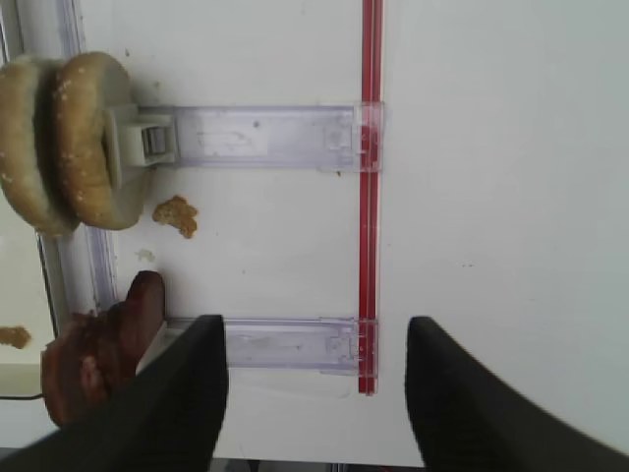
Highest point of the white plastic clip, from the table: 6.2 cm.
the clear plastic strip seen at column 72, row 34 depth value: 26.2 cm.
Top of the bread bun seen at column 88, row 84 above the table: 7.9 cm.
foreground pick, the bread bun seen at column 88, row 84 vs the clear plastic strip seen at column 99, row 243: The bread bun.
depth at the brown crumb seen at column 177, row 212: 28.6 cm.
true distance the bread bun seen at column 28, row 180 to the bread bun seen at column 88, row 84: 4.6 cm.
